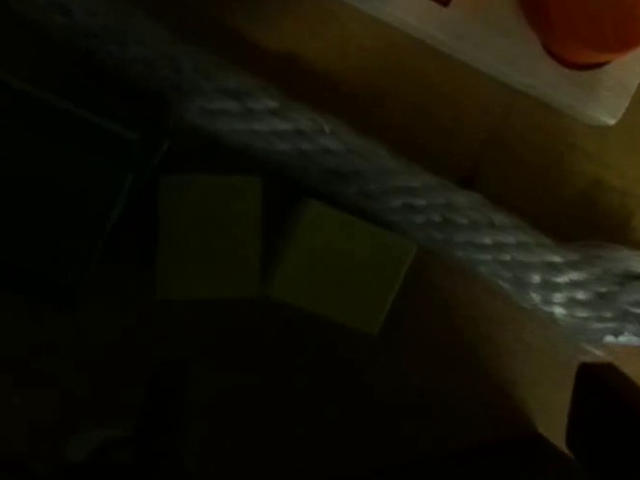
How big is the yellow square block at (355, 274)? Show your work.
Actual size ≈ 3.3 cm
Edge pixels: (283, 245), (396, 291)
Apparent size = sqrt((396 - 283)^2 + (291 - 245)^2) = 122 px
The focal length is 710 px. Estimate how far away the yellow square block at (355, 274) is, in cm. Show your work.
Distance = focal length * actual size / apparent size = 710 * 3.3 / 122 = 19.2 cm
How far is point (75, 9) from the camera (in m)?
0.167
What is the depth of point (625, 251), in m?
0.195
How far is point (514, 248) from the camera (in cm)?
19.0
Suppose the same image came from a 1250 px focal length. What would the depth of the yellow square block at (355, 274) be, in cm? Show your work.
Distance = focal length * actual size / apparent size = 1250 * 3.3 / 122 = 33.8 cm
